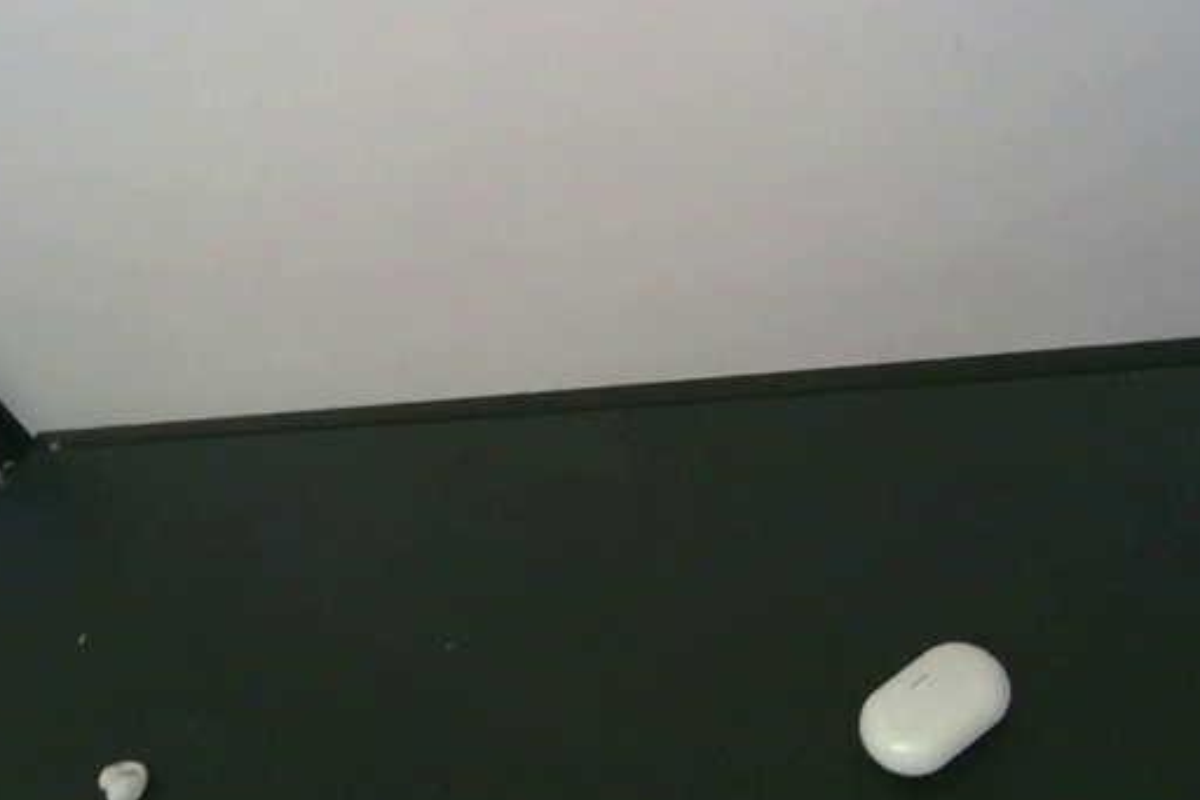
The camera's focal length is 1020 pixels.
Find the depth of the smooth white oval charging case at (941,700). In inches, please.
Looks like 16.5 in.
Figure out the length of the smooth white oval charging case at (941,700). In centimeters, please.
close to 6.6 cm
